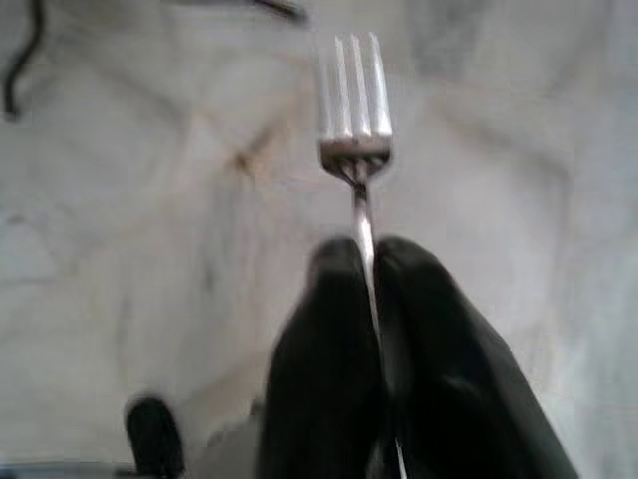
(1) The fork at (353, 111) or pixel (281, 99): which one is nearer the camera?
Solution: The fork at (353, 111) is nearer.
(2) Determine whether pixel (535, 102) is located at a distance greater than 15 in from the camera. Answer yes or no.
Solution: yes
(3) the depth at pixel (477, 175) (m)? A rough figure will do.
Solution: Pixel (477, 175) sits about 0.72 m away.
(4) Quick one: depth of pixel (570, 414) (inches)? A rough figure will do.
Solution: Roughly 22 in.
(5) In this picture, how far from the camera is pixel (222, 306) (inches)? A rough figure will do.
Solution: Roughly 27 in.
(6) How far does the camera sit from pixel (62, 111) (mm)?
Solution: I'd estimate 862 mm.
